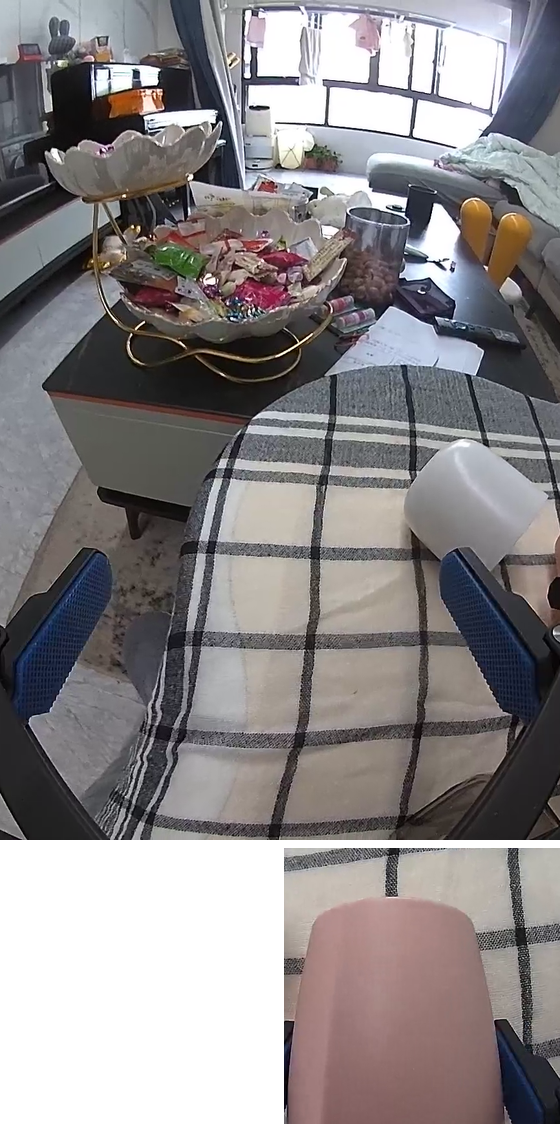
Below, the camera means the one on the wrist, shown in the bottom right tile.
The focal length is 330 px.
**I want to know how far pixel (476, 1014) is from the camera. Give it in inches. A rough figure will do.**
Estimated at 4 in.

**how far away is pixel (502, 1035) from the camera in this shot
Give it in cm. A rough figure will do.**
Depth: 10 cm.

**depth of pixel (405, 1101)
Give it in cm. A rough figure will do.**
Its depth is about 8 cm.

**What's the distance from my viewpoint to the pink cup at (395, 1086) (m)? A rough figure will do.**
Maybe 0.08 m.

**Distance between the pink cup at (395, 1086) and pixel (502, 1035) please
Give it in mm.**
~44 mm

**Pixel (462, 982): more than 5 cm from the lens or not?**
Yes.

